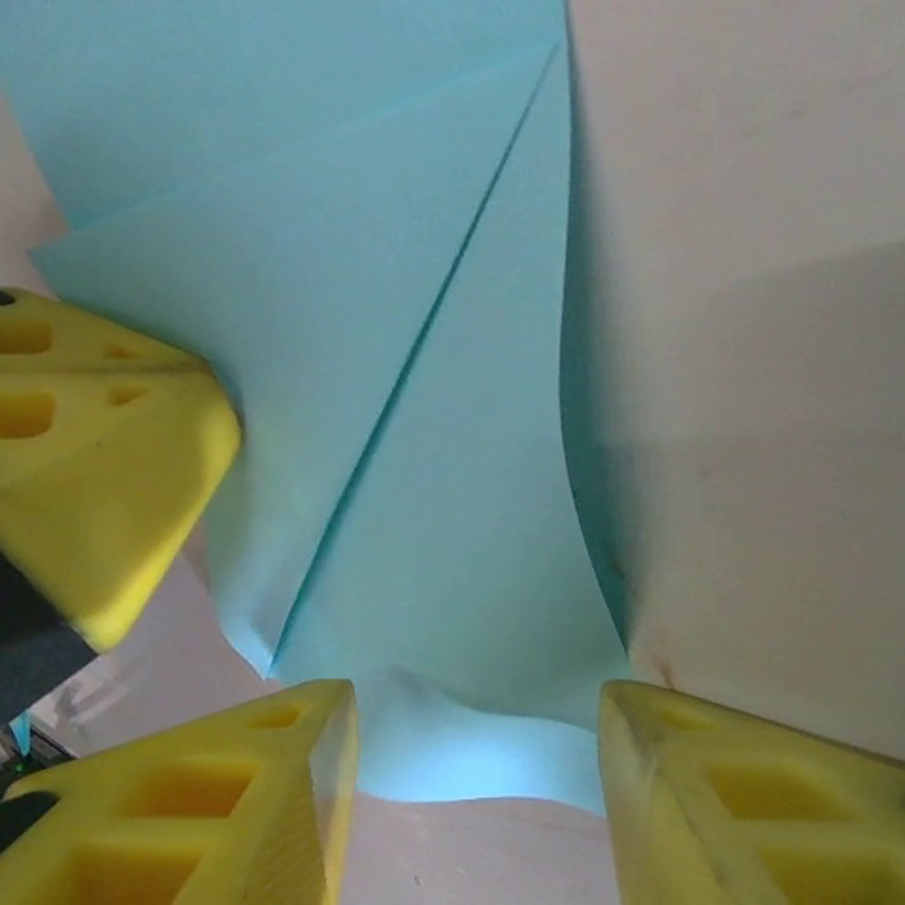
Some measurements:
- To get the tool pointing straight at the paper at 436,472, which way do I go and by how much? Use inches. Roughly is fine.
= 0 left / 1 up
